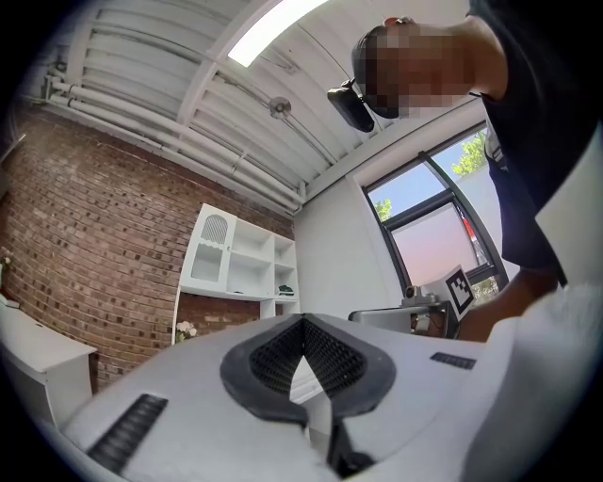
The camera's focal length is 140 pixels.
Which one is more distant from the lens: point (366,225) or point (237,218)? Point (366,225).
Find out if point (217,127) is farther than 2.4 feet from the camera
True or false? True.
Checking: how far is point (223,135) from my camera right now? (in feet) 5 feet.
Between point (249,224) and point (231,239), which is nearer the lens? Point (231,239).
Could you check if point (421,210) is closer to the camera than 3 feet? True or false? False.
